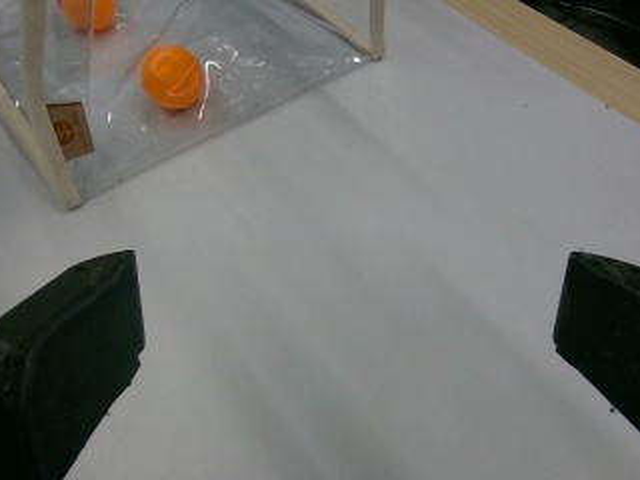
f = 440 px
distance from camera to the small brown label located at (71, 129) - 231 mm
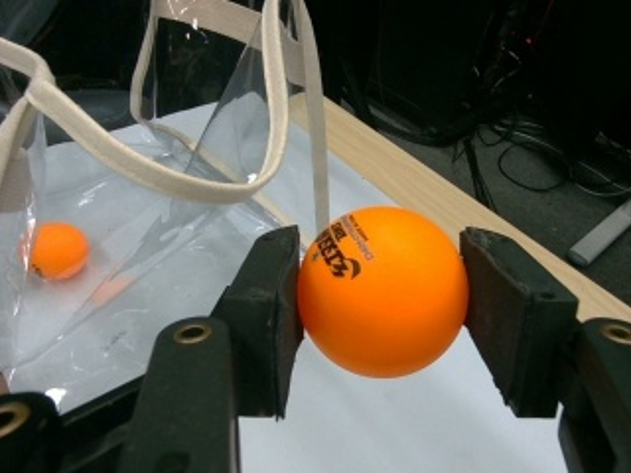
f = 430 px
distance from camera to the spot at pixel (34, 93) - 154 mm
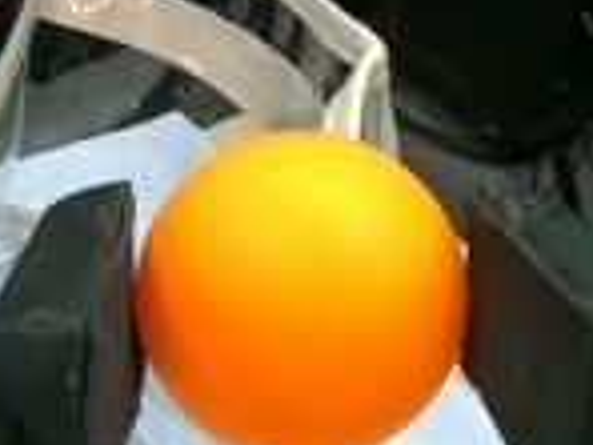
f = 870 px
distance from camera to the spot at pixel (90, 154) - 481 mm
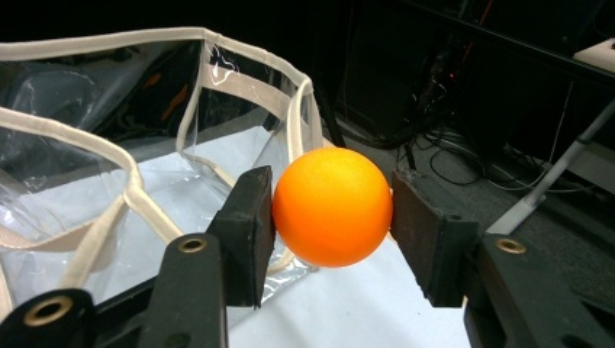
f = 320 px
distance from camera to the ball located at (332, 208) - 86 mm
